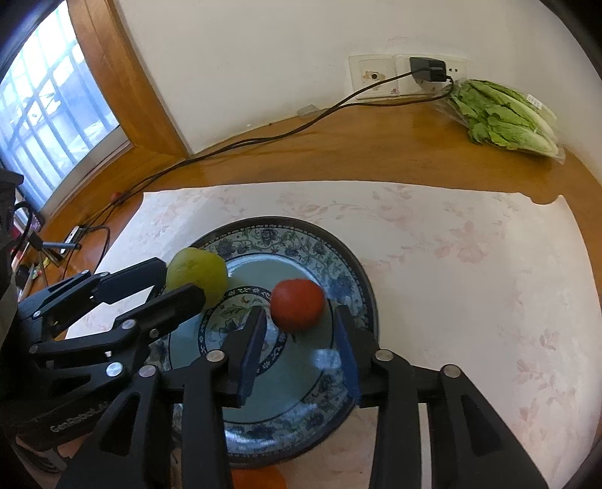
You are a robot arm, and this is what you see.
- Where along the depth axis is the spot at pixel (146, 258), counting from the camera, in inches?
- 8.9 in
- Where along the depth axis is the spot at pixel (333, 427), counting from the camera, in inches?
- 3.4 in
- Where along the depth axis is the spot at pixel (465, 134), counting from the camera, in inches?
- 9.5 in
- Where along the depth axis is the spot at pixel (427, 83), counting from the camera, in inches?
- 12.4 in
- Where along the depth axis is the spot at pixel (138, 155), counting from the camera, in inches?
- 13.6 in
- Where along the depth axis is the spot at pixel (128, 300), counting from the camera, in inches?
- 7.7 in
